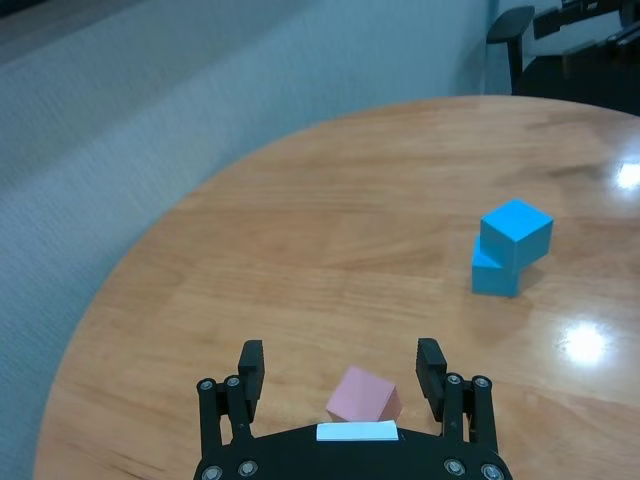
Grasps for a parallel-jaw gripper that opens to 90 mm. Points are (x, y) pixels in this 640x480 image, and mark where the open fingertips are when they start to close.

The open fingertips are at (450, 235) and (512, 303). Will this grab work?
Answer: No

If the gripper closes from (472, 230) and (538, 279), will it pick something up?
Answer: Yes

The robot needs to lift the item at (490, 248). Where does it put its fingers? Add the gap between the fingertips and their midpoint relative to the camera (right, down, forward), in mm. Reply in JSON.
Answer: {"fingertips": [[456, 251], [568, 256]], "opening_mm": 69, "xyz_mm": [131, 7, 264]}

